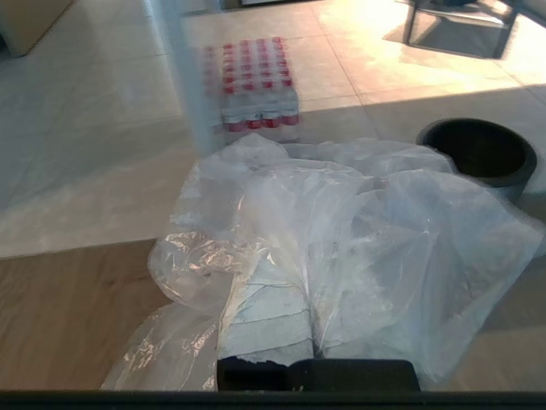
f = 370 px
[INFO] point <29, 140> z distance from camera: 4.5 feet
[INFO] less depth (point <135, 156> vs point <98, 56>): Point <135, 156>
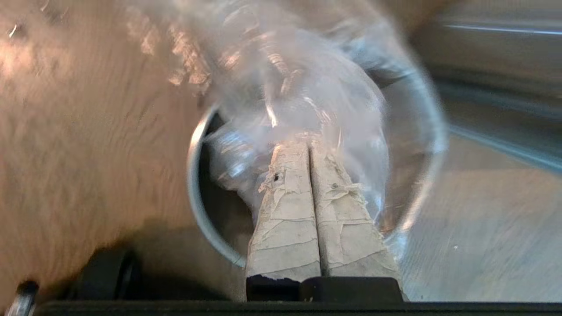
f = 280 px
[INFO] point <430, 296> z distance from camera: 2.7 feet
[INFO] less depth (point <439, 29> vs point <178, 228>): Point <439, 29>
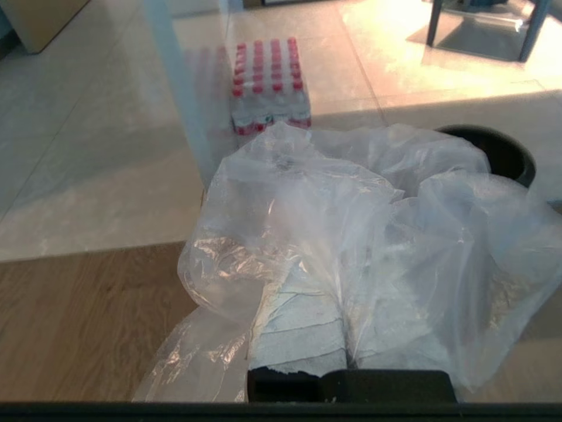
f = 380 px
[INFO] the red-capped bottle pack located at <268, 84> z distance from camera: 3.7 feet
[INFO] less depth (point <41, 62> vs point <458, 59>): Point <458, 59>
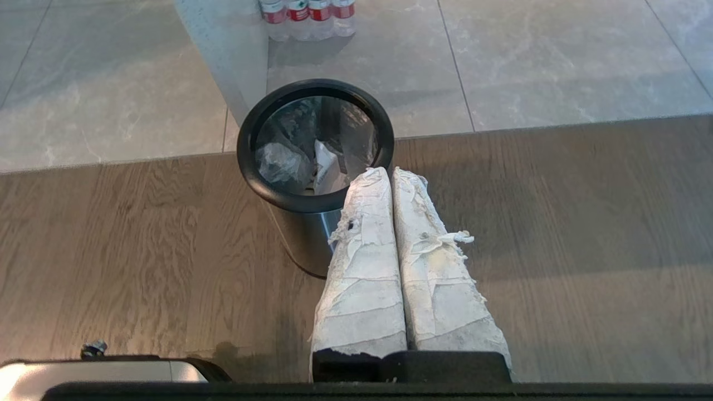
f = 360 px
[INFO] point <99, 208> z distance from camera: 2.6 feet
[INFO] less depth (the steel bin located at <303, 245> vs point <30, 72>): The steel bin located at <303, 245>
